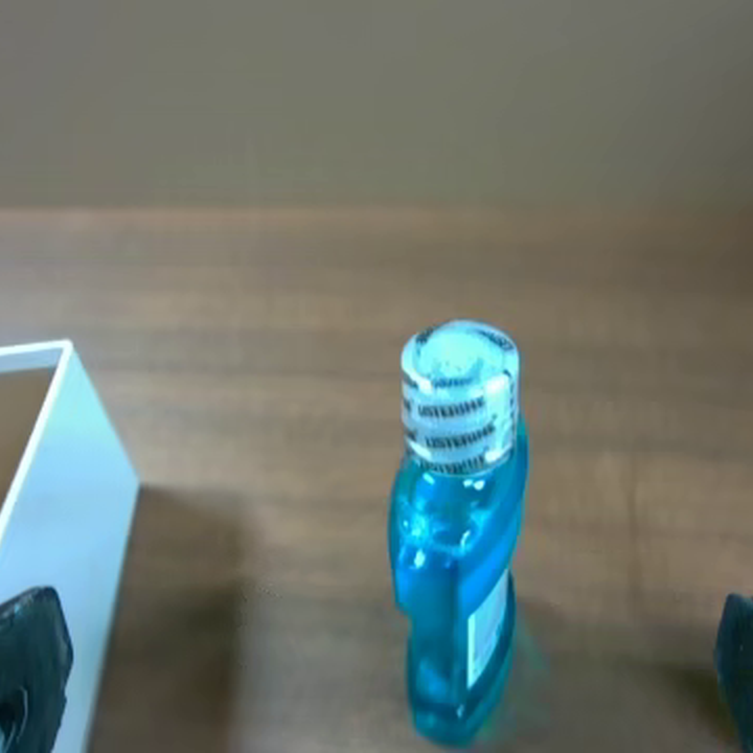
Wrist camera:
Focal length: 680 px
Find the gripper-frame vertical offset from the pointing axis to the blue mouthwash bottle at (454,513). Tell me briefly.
Move the gripper 1.6 in down.
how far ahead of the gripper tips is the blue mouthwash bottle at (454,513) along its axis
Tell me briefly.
3.2 in along the approach axis.
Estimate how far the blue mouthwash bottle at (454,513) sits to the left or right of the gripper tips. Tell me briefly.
0.5 in to the right, more or less.
